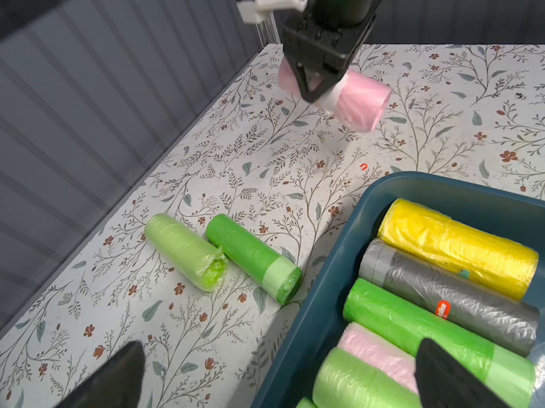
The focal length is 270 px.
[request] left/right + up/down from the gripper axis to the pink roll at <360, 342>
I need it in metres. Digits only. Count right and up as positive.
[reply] (0.074, -0.129)
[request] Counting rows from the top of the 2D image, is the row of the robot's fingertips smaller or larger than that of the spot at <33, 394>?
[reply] smaller
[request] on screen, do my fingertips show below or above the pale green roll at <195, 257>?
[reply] below
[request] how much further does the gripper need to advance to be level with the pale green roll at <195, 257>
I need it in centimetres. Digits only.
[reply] 21.8
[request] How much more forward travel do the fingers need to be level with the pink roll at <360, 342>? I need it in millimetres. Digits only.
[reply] 101
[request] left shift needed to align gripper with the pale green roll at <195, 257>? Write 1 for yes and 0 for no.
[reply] 1
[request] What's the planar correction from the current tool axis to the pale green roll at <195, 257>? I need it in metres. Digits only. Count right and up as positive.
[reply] (-0.105, -0.134)
